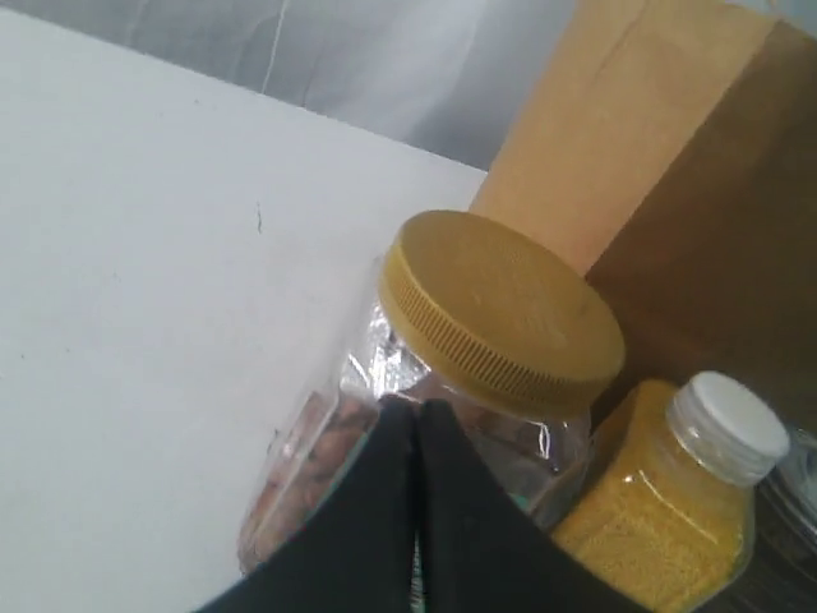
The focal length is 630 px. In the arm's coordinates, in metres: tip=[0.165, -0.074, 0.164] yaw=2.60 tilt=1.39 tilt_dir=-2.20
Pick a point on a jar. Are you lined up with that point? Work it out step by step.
Jar: at (434, 382)
Where the gripper would land, going straight down: below the image
Gap right in the image ~ 0.024 m
Gap up in the image ~ 0.065 m
Image right, in the arm's axes = (cos(yaw), sin(yaw)) = (cos(2.60), sin(2.60)) = (-0.857, 0.516)
Image up, in the arm's axes = (-sin(yaw), cos(yaw)) = (-0.516, -0.857)
Move = gap right * image right + gap up * image up = 0.024 * (-0.857, 0.516) + 0.065 * (-0.516, -0.857) = (-0.054, -0.043) m
Goal = tip + move = (0.165, -0.074) + (-0.054, -0.043) = (0.111, -0.117) m
Distance to move = sqrt((-0.054)**2 + (-0.043)**2) = 0.069 m
Lined up (within 0.02 m)? 0.069 >= 0.02, so no
